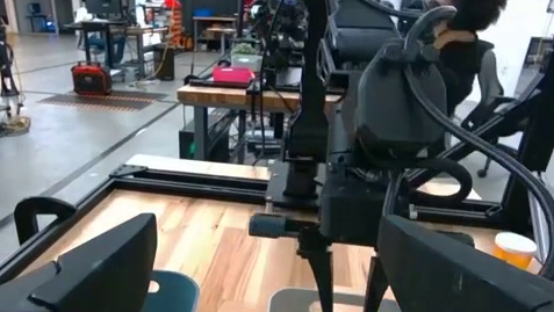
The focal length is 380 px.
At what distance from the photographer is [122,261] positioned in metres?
0.077

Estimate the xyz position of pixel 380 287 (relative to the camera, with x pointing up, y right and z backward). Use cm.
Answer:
(-11.1, 8.6, -32.1)

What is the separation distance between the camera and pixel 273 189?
2.362ft

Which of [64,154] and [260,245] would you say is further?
[64,154]

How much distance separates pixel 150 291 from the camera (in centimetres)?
38.9

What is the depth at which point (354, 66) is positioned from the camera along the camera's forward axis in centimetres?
34.9

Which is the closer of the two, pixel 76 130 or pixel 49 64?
pixel 76 130

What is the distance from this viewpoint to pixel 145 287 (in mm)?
92

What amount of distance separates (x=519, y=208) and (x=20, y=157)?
11.392 feet

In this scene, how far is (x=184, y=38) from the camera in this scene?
5391 millimetres

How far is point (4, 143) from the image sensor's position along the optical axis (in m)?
3.268

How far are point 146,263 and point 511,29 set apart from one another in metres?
5.489

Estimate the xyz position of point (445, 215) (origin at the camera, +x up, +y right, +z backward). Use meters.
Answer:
(-0.106, 0.296, -0.691)

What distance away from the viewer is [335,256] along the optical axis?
572mm

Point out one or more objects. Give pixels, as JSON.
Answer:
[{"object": "person", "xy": [460, 8]}]

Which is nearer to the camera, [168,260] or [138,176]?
[168,260]

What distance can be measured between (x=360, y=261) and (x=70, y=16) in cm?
594.9

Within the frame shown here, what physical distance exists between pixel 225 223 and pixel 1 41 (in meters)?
4.466
